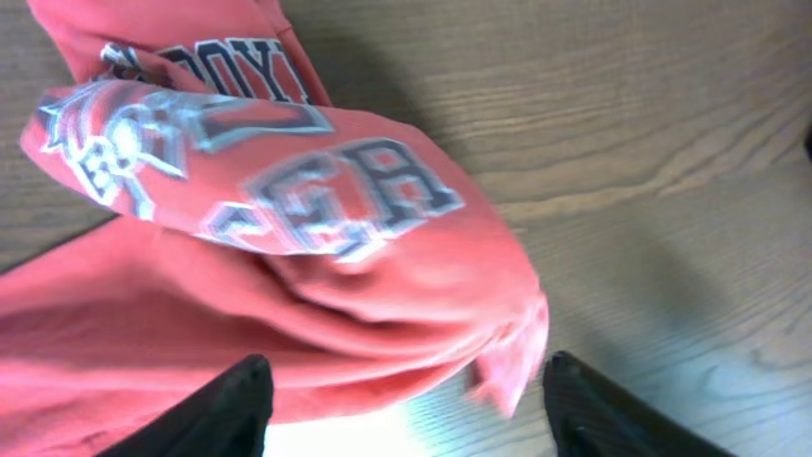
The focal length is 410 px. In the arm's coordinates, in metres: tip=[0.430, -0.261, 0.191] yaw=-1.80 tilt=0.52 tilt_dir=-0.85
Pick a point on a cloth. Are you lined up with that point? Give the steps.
Cloth: pixel (300, 229)
Spot straight below the gripper: (333, 286)
Offset right in the image ≈ -0.017 m
Offset up in the image ≈ 0.030 m
Image right, in the arm's axes = (cos(yaw), sin(yaw)) = (cos(-1.80), sin(-1.80)) = (-0.227, -0.974)
Image up, in the arm's axes = (-sin(yaw), cos(yaw)) = (0.974, -0.227)
Move = offset right · image right + offset up · image up = -0.017 · (-0.227, -0.974) + 0.030 · (0.974, -0.227) = (0.033, 0.010) m
New position = tip + move = (0.430, -0.261) + (0.033, 0.010) = (0.463, -0.251) m
Distance to move = √(0.033² + 0.010²) = 0.034 m
Lined up (within 0.02 m)? 0.034 ≥ 0.02, so no
